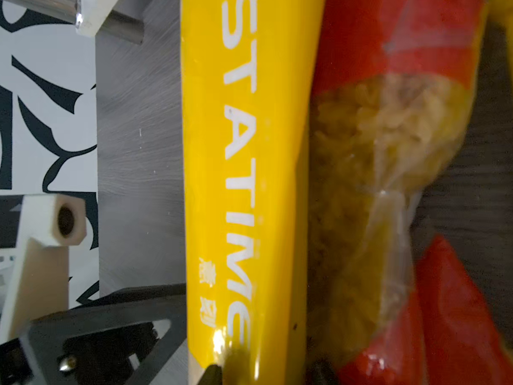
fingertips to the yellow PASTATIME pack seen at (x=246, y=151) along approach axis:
0.02 metres
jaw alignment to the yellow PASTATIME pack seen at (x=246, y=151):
0.01 metres to the left, 0.07 metres up
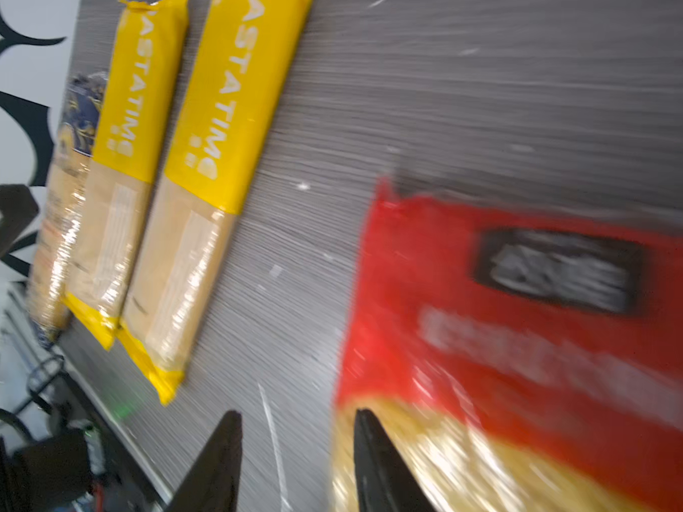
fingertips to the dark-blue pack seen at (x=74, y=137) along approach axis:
0.29 metres
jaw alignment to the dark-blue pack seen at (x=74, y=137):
0.24 metres to the left, 0.01 metres up
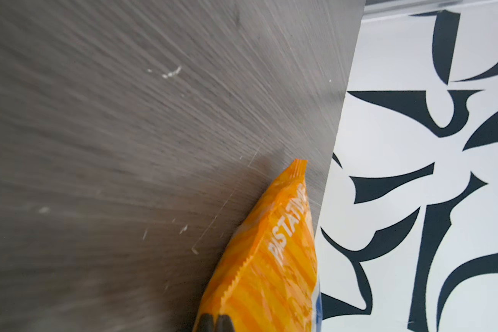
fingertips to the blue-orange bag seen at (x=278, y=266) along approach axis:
0.04 metres
